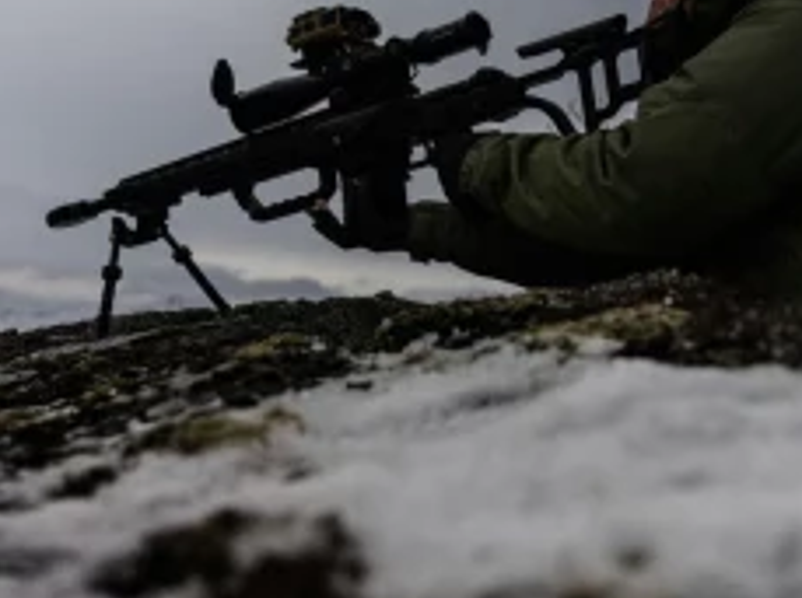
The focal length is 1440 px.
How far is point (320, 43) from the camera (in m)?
2.107
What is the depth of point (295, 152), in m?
2.143
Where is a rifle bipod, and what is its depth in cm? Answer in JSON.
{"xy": [148, 239], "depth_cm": 250.3}
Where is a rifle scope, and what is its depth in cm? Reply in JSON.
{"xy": [344, 75], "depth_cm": 205.3}
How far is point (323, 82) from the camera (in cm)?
208.3
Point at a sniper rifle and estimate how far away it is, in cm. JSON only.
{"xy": [348, 127], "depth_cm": 203.0}
